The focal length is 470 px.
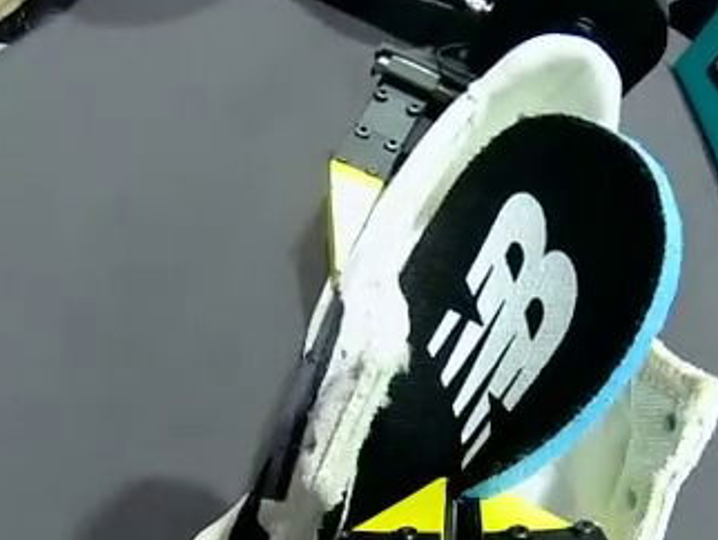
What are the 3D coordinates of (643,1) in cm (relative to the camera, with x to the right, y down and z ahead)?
(9.3, -9.9, 12.5)

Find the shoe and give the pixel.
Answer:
[667,431]

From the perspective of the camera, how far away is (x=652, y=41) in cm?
13.7

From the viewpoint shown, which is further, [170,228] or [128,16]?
[128,16]

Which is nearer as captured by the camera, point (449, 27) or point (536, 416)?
point (536, 416)

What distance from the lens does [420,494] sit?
3.82 inches

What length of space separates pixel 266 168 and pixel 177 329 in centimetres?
9.4

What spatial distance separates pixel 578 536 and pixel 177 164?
227 mm

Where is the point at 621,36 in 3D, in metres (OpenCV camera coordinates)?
(0.092, -0.091, 0.142)

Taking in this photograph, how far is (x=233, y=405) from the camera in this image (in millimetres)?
168

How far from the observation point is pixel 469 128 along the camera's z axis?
0.13m

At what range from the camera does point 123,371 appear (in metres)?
0.17

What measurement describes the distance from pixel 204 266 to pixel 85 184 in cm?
8.4

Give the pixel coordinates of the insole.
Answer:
[522, 300]

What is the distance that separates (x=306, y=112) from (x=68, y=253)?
14.9 centimetres

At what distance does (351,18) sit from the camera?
0.33 m

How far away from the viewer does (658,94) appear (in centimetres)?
42.4

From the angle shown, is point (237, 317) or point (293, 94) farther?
point (293, 94)

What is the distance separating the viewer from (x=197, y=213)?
8.27 inches
